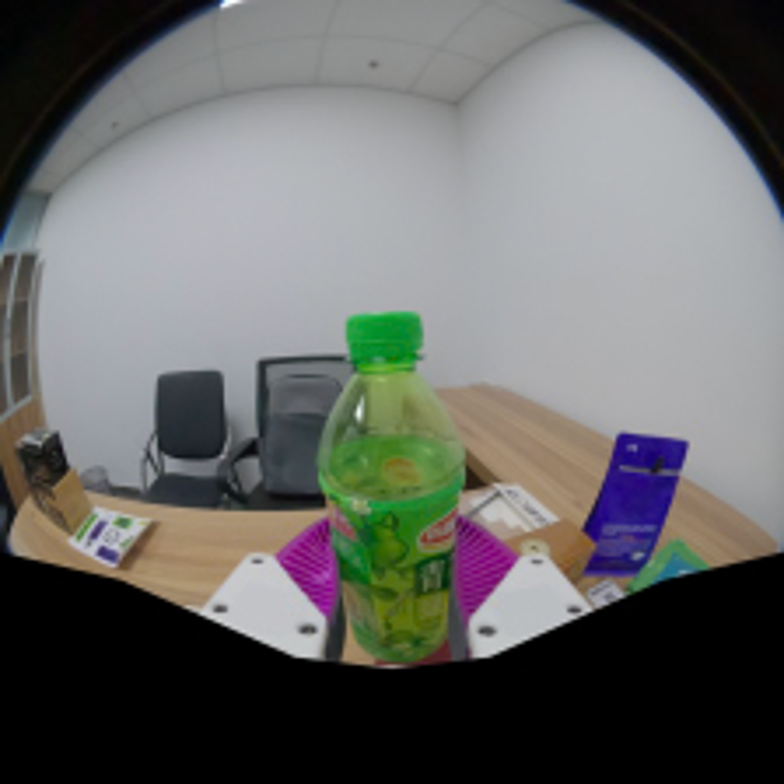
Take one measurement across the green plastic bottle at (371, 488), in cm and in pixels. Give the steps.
Physical size ≈ 4.5 cm
Opposite edges: (323, 488), (460, 488)
Apparent size = 460 − 323 = 137 px
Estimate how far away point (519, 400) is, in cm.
111.9
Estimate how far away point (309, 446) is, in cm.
97.0
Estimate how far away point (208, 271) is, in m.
1.207
